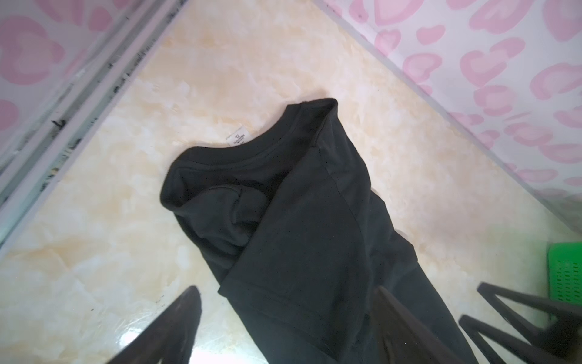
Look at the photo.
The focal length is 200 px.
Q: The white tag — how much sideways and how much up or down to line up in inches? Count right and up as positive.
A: [-2.2, 0.6]
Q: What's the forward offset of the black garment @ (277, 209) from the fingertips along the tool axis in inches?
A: 5.9
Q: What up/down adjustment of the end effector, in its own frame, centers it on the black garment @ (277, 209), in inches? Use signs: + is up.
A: -2.1
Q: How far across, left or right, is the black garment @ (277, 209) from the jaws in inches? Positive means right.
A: -0.2
